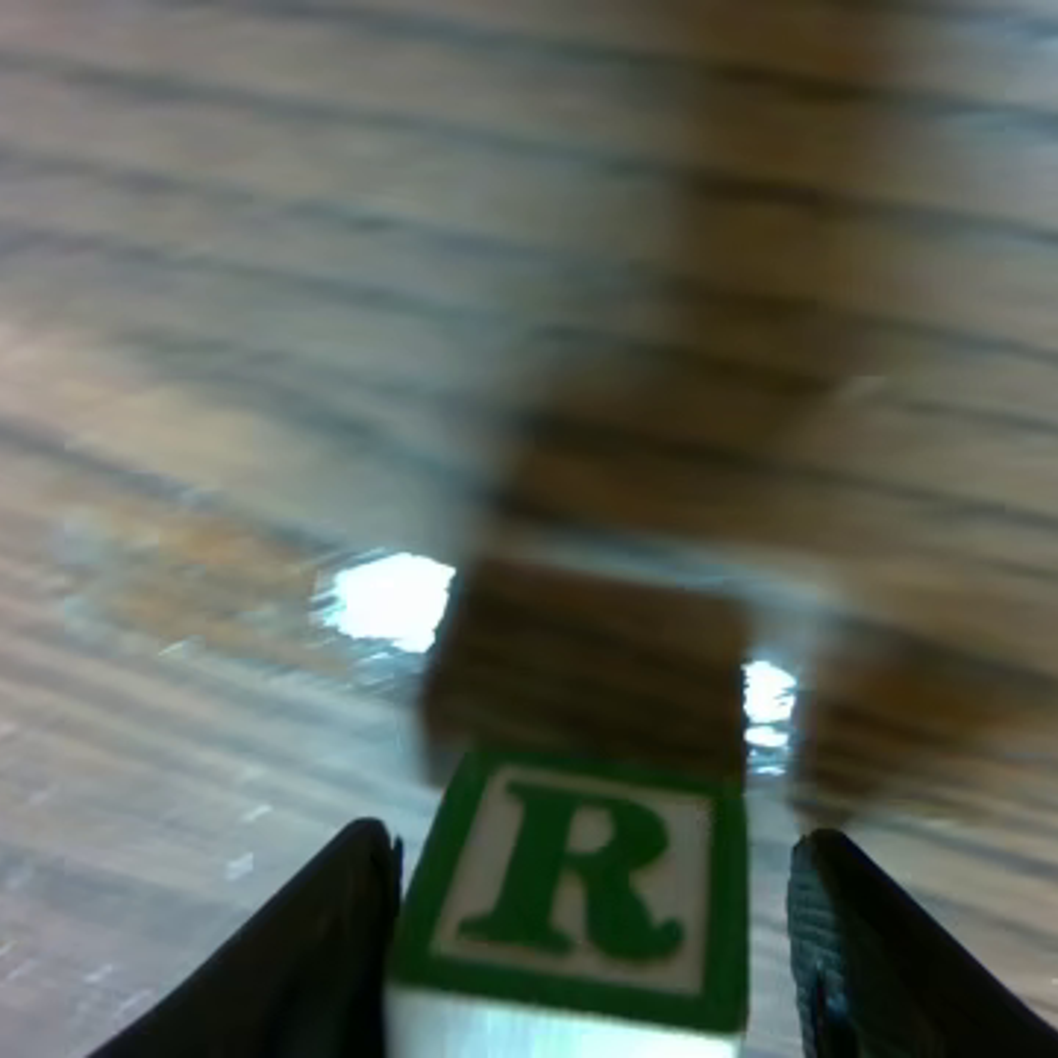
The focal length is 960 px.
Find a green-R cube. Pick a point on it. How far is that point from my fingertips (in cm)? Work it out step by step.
Where the fingertips would meet: pixel (618, 875), depth: about 9.5 cm
Green-R cube: pixel (574, 915), depth: about 8.0 cm
Ahead = object depth - fingertip depth = 8.0 - 9.5 = -1.5 cm
Right of the fingertips: about -0.4 cm
Down from the fingertips: about -0.2 cm
Distance = sqrt(ahead^2 + right^2 + down^2) = sqrt((-1.5)^2 + (-0.4)^2 + (-0.2)^2) = 1.6 cm
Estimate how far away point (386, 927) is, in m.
0.09
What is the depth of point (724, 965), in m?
0.08
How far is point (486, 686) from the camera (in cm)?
9.8
